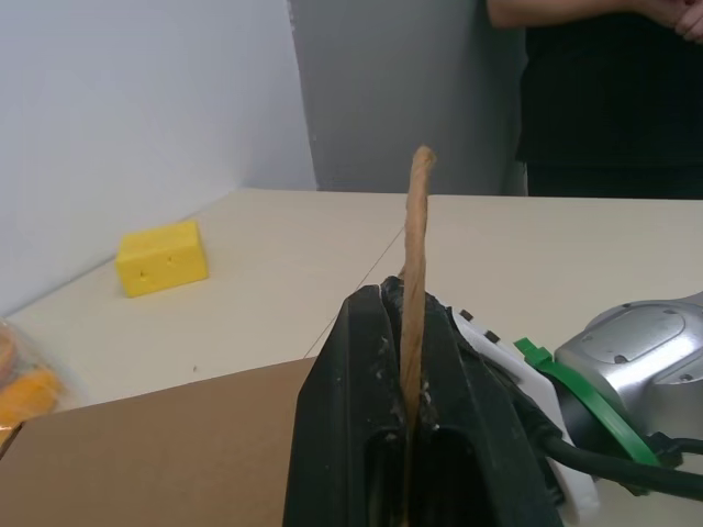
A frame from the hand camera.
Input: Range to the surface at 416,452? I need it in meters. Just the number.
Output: 0.058
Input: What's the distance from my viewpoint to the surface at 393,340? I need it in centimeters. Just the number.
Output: 6.9
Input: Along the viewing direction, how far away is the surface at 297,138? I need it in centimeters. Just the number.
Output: 106.7
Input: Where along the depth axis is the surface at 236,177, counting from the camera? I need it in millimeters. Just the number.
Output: 872
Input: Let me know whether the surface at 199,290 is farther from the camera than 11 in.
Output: yep
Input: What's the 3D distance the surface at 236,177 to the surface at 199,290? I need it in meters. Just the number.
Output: 0.409
